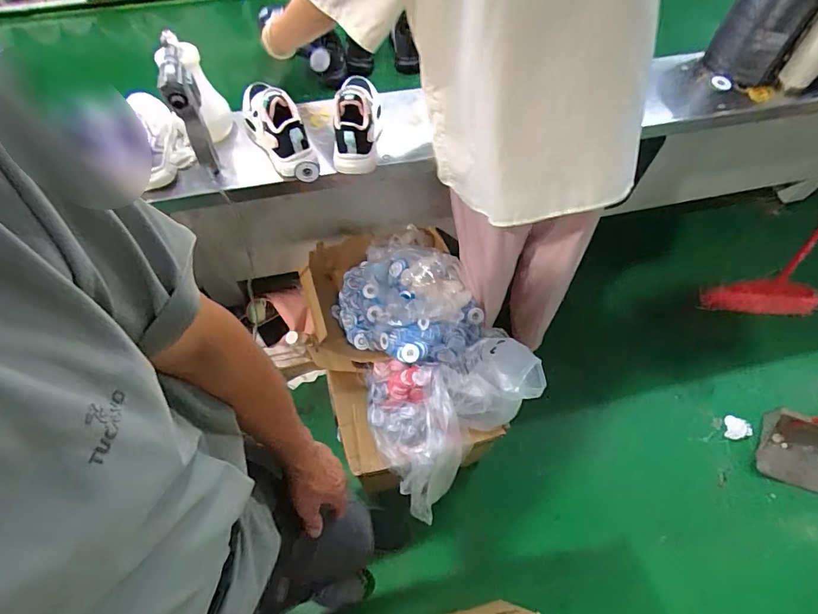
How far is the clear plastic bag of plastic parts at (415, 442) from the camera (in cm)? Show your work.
Opposite edges: (378, 363), (431, 524)
Real span ≈ 40.6 cm
Span in the image = √((431 − 378)² + (524 − 363)²) = 169 px
Focal length ≈ 440 px
Distance from the camera = focal length × real span / span in the image = 440 × 40.6 / 169 = 105.7 cm
